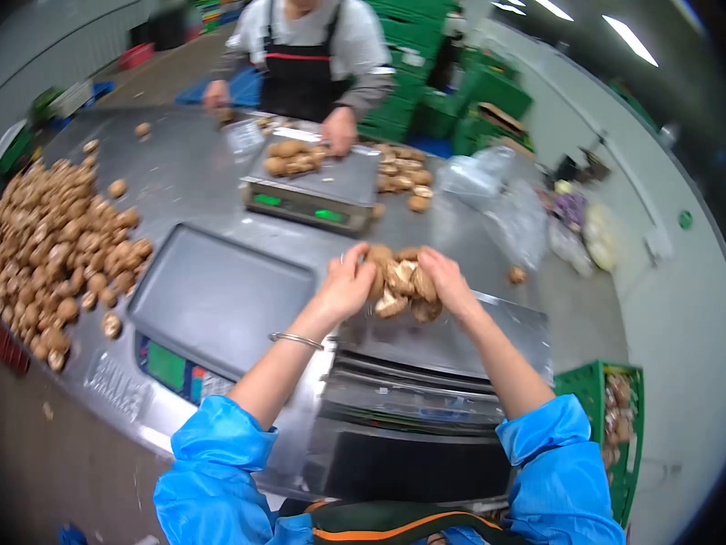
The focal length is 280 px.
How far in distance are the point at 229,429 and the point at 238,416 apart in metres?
0.017

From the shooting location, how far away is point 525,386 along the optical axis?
0.973ft

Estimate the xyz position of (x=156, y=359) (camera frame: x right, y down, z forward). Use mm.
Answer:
(-400, 173, 413)

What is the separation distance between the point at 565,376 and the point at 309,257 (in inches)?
32.10

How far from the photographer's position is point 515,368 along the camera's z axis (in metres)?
0.307

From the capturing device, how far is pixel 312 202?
2.228ft

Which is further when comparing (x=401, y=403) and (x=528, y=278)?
(x=528, y=278)

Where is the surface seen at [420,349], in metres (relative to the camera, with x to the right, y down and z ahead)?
(0.098, 0.132, 0.457)

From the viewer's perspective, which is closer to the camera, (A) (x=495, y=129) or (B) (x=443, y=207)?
(B) (x=443, y=207)

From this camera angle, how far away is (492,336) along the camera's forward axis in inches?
12.83

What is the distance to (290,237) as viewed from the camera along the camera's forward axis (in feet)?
2.348

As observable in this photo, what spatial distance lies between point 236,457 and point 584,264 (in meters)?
1.515

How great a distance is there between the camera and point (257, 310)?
0.462m

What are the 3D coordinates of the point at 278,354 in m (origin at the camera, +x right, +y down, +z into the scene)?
(-0.086, 0.084, 0.266)

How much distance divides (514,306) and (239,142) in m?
0.981

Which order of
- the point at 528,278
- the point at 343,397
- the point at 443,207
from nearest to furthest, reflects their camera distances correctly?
the point at 343,397 → the point at 528,278 → the point at 443,207

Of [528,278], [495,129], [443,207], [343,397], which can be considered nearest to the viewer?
[343,397]

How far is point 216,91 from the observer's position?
0.721 metres

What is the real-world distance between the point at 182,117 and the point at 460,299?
1266 mm

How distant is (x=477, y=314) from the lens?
1.111 feet

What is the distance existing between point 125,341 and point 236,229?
0.427 metres

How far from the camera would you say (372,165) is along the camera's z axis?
76.2 cm
